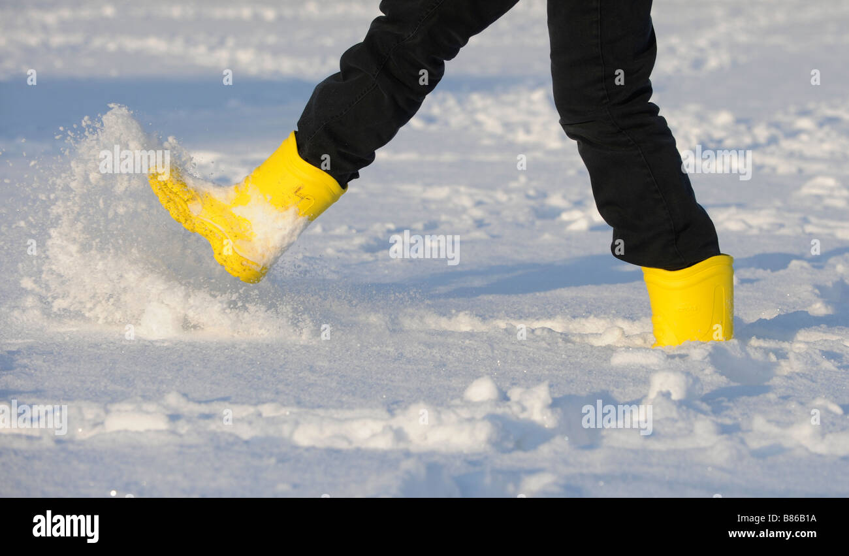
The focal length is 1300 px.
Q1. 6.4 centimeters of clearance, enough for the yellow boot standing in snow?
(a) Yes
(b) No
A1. b

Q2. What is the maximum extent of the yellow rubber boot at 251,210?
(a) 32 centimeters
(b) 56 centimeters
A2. a

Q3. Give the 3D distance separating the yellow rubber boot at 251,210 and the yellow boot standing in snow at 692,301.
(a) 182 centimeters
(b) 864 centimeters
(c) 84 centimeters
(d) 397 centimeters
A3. c

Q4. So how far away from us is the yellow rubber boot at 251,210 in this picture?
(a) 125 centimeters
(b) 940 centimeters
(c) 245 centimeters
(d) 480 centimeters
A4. c

